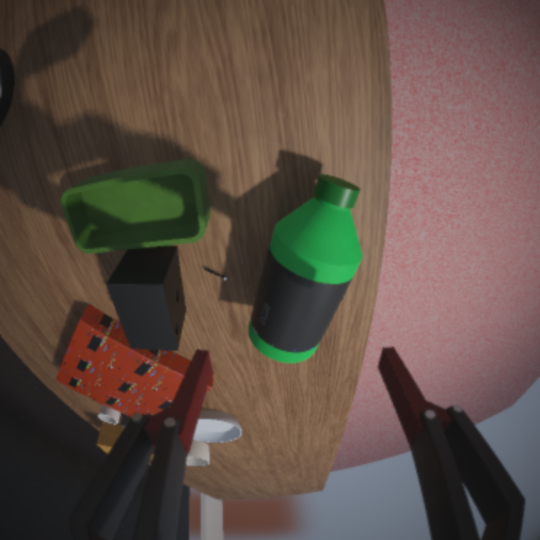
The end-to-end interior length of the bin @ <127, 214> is 0.108 m.
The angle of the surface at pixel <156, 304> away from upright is 90 deg.
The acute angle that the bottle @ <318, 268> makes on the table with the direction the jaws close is 75 deg.
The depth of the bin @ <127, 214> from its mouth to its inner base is 0.026 m.
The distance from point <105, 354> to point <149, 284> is 0.162 m.
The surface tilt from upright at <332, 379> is 90 deg.
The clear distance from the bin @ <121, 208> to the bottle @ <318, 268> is 0.049 m.
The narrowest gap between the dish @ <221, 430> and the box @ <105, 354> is 0.033 m.
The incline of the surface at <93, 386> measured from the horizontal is 0 deg.
